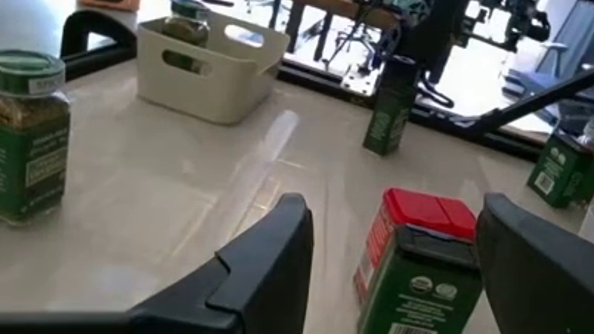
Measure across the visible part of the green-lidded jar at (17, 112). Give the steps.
True size ≈ 12.7 cm
Edge pixels: (17, 50), (17, 225)
Size in pixels = 225 - 50 = 175 px
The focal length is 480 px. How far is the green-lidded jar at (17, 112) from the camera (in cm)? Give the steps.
Depth = focal length * true size / size in pixels = 480 * 12.7 / 175 = 34.8 cm
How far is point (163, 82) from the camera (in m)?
0.62
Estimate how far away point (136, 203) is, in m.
0.43
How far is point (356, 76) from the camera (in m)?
0.95
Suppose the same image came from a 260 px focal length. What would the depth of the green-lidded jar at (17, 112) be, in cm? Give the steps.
Depth = focal length * true size / size in pixels = 260 * 12.7 / 175 = 18.9 cm
